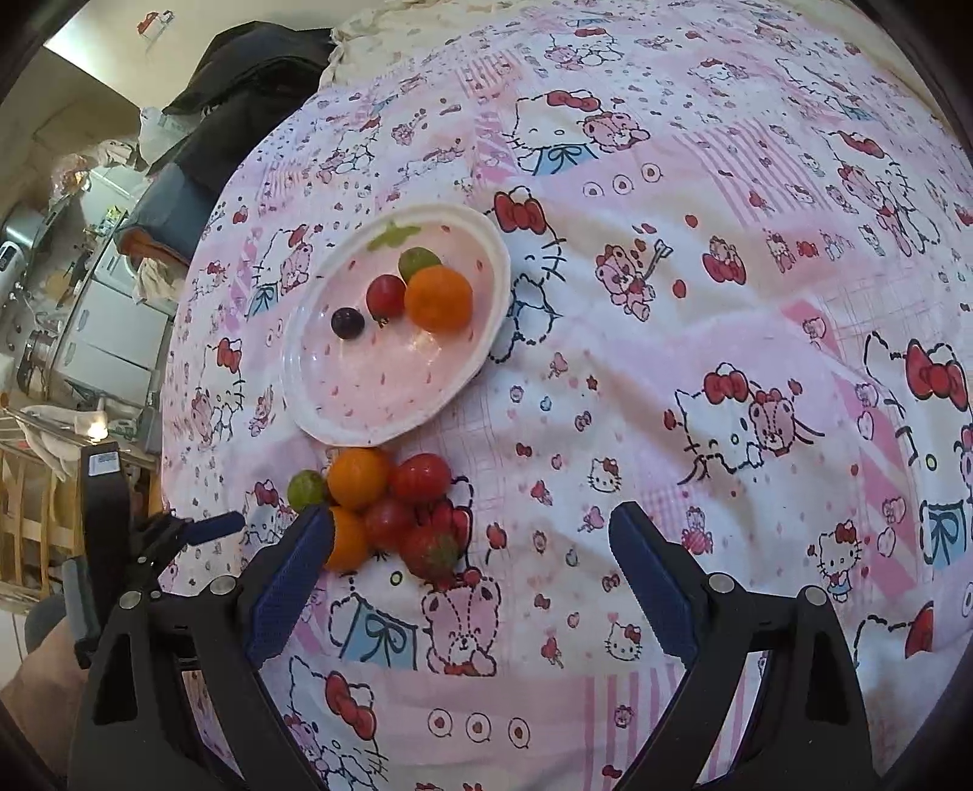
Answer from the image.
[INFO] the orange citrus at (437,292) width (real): 4.2 cm.
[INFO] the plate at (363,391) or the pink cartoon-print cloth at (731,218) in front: The pink cartoon-print cloth.
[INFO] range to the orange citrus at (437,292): 22.1 cm.
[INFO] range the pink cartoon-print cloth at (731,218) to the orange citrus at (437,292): 18.9 cm.
